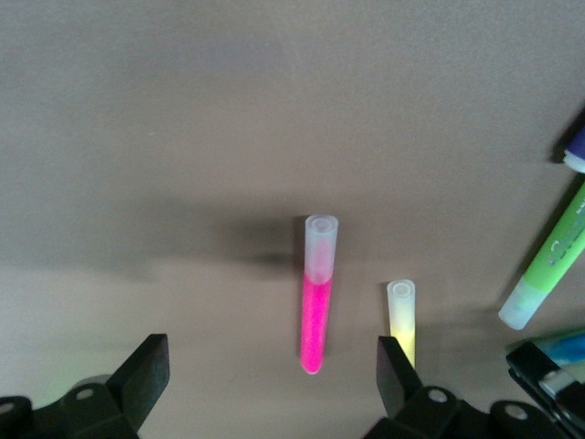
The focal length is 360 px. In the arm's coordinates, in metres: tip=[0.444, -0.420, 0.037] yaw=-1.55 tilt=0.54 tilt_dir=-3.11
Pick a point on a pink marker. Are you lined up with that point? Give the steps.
Pink marker: at (315, 307)
Spot straight below the gripper: (275, 281)
Error right in the image ≈ 0.023 m
Error up in the image ≈ -0.010 m
Image right, in the arm's axes = (cos(yaw), sin(yaw)) = (cos(-1.55), sin(-1.55)) = (0.021, -1.000)
Image up, in the arm's axes = (-sin(yaw), cos(yaw)) = (1.000, 0.021)
Move = error right × image right + error up × image up = 0.023 × (0.021, -1.000) + (-0.010) × (1.000, 0.021) = (-0.010, -0.023) m
New position = tip + move = (0.444, -0.420) + (-0.010, -0.023) = (0.434, -0.443) m
Distance to move = √((-0.010)² + (-0.023)²) = 0.025 m
Lined up (within 0.02 m)? 0.025 ≥ 0.02, so no
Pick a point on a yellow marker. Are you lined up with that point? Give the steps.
Yellow marker: at (401, 315)
Spot straight below the gripper: (275, 281)
Error right in the image ≈ 0.076 m
Error up in the image ≈ -0.025 m
Image right, in the arm's axes = (cos(yaw), sin(yaw)) = (cos(-1.55), sin(-1.55)) = (0.021, -1.000)
Image up, in the arm's axes = (-sin(yaw), cos(yaw)) = (1.000, 0.021)
Move = error right × image right + error up × image up = 0.076 × (0.021, -1.000) + (-0.025) × (1.000, 0.021) = (-0.023, -0.077) m
New position = tip + move = (0.444, -0.420) + (-0.023, -0.077) = (0.421, -0.497) m
Distance to move = √((-0.023)² + (-0.077)²) = 0.080 m
Lined up (within 0.02 m)? 0.080 ≥ 0.02, so no
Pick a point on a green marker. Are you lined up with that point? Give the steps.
Green marker: at (548, 265)
Spot straight below the gripper: (275, 281)
Error right in the image ≈ 0.146 m
Error up in the image ≈ 0.016 m
Image right, in the arm's axes = (cos(yaw), sin(yaw)) = (cos(-1.55), sin(-1.55)) = (0.021, -1.000)
Image up, in the arm's axes = (-sin(yaw), cos(yaw)) = (1.000, 0.021)
Move = error right × image right + error up × image up = 0.146 × (0.021, -1.000) + 0.016 × (1.000, 0.021) = (0.019, -0.146) m
New position = tip + move = (0.444, -0.420) + (0.019, -0.146) = (0.463, -0.566) m
Distance to move = √(0.019² + (-0.146)²) = 0.147 m
Lined up (within 0.02 m)? 0.147 ≥ 0.02, so no
